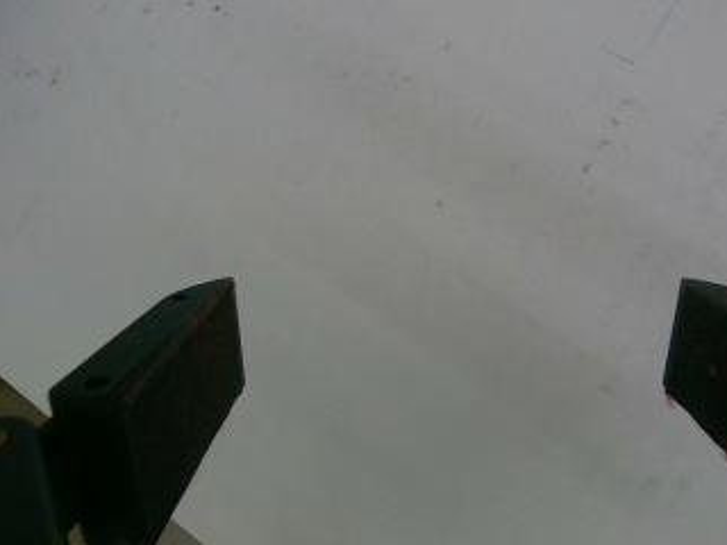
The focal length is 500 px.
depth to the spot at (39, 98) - 9 in
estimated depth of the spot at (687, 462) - 6 in
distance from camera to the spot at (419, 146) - 7 in
